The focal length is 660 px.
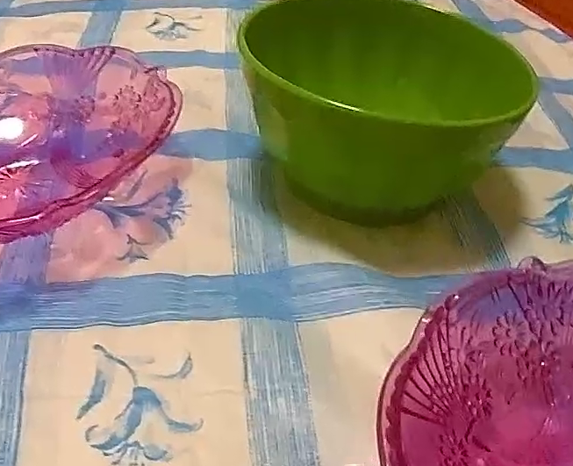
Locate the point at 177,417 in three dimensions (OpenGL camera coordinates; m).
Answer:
(-0.042, -0.067, -0.235)

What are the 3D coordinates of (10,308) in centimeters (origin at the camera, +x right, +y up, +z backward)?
(-12.4, -2.9, -27.1)

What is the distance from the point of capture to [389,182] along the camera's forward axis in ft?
0.971

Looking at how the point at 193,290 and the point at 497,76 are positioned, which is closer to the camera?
the point at 193,290

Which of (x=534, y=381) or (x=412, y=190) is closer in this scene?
(x=534, y=381)

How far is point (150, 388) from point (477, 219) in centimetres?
19.4

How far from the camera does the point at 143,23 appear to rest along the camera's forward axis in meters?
0.511

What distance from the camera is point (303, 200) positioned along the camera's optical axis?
0.335m

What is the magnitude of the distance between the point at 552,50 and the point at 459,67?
0.251 meters

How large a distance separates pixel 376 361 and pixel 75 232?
0.523 feet

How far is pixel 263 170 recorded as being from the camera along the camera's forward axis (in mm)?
357

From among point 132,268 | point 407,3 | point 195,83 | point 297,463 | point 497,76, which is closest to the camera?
point 297,463

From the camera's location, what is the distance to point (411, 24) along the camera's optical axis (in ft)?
1.227

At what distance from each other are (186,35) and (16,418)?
0.346 m

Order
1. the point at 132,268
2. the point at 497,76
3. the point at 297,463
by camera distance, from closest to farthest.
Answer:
the point at 297,463
the point at 132,268
the point at 497,76

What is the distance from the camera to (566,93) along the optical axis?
481mm

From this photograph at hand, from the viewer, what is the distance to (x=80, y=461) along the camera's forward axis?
0.218m

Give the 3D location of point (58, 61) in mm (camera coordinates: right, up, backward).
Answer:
(-148, 110, -391)

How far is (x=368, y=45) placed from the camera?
0.381 m

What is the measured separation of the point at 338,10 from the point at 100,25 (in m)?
0.229

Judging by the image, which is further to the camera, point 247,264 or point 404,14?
point 404,14

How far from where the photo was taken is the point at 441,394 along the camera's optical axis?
8.53 inches

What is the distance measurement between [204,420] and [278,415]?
0.093 ft
